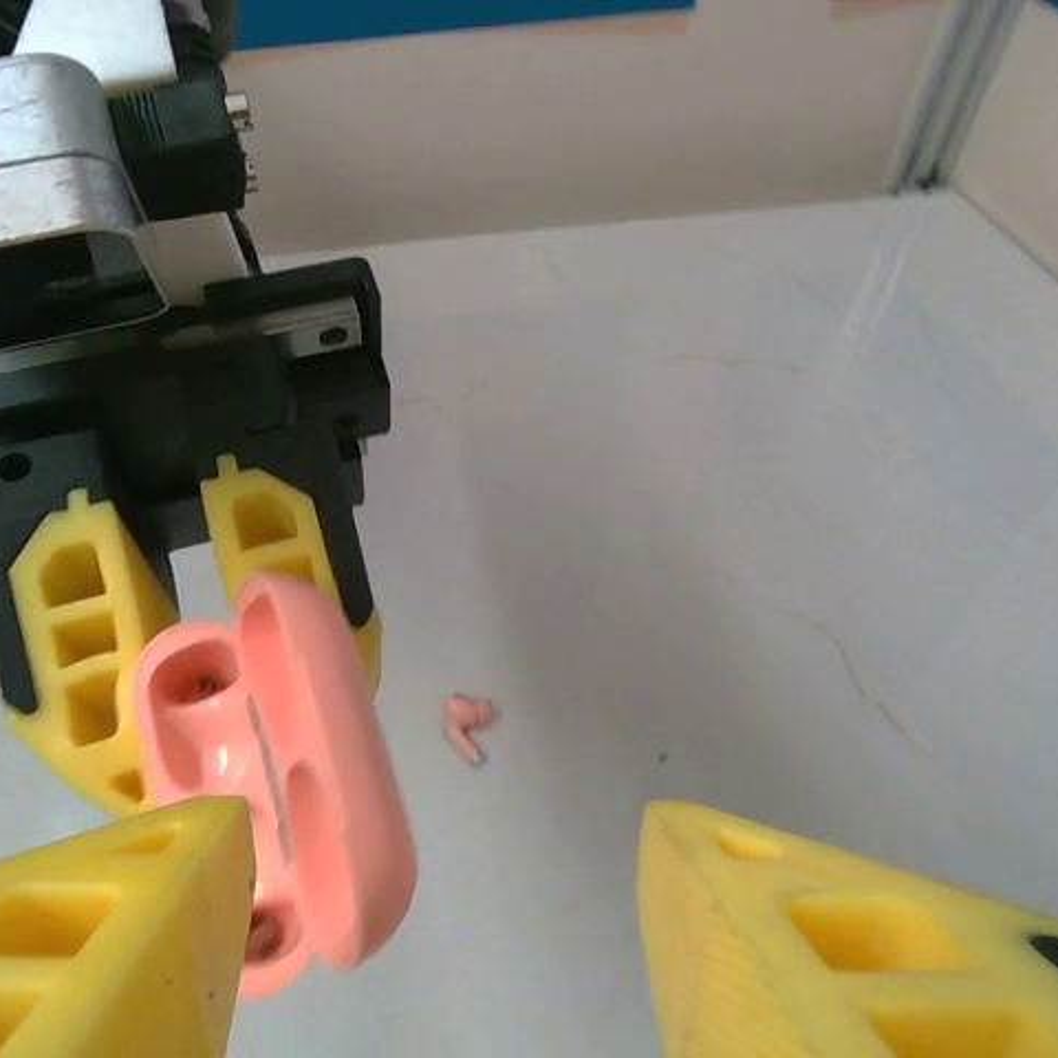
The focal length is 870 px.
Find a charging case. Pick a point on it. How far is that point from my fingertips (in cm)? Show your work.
Where the fingertips would meet: at (446, 838), depth ≈ 9.4 cm
Charging case: at (285, 794), depth ≈ 13.6 cm
Ahead = object depth − fingertip depth = 13.6 − 9.4 = 4.2 cm
Right of the fingertips ≈ -2.5 cm
Down from the fingertips ≈ 0.8 cm
Distance = √(ahead² + right² + down²) = √(4.2² + (-2.5)² + 0.8²) = 5.0 cm
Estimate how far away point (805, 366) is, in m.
0.56
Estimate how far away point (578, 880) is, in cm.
34.8
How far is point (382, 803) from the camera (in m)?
0.12
